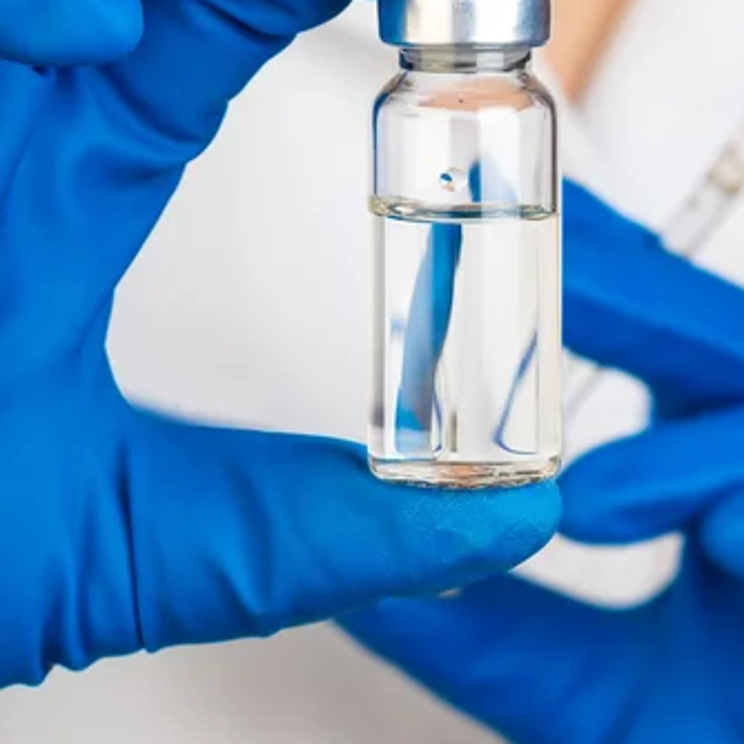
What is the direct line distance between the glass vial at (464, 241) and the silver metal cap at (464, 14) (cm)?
4.7 cm
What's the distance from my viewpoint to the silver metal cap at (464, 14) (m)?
0.296 m
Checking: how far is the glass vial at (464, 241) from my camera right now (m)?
0.335 m
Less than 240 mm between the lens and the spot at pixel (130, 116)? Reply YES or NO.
NO
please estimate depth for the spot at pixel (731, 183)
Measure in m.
0.395 m
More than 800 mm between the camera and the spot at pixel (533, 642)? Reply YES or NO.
NO
